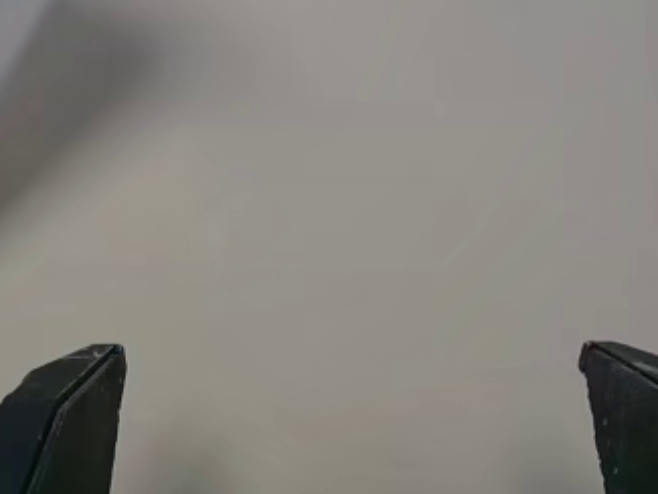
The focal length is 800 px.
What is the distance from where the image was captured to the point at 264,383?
0.158 m

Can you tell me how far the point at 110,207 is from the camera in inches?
6.74

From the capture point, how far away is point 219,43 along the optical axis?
20.1cm

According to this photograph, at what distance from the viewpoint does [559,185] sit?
20.3cm

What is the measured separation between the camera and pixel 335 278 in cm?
17.4

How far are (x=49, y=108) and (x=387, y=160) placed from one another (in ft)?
0.259

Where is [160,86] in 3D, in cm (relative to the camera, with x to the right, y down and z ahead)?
(-4.0, -3.8, 19.1)

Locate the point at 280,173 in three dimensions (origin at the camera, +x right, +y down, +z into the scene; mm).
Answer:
(-11, -17, 185)

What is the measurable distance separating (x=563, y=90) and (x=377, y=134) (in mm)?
58

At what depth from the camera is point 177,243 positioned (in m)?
0.170

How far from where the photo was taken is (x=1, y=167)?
171 millimetres

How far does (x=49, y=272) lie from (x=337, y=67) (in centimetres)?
8.9

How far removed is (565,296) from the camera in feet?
0.611

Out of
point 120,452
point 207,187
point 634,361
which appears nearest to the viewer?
point 634,361

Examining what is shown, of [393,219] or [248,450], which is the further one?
[393,219]

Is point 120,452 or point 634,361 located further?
point 120,452

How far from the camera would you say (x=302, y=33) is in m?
0.209

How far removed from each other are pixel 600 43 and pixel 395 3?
0.060 metres

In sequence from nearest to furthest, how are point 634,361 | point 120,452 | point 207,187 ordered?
point 634,361, point 120,452, point 207,187

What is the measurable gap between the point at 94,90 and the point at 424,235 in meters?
0.083

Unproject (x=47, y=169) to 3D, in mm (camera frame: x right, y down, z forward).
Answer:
(-61, -17, 173)

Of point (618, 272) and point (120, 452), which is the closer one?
point (120, 452)

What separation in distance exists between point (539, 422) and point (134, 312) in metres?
0.088
